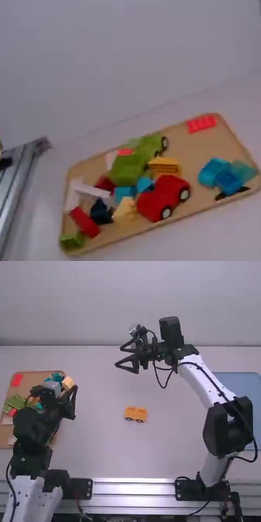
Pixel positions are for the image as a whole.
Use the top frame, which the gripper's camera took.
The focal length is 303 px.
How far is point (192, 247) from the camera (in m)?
0.46
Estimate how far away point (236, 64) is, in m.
0.78
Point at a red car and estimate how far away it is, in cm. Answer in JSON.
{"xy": [163, 197], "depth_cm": 51.8}
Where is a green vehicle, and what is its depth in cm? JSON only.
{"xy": [134, 162], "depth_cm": 60.5}
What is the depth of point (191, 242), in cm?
46.9
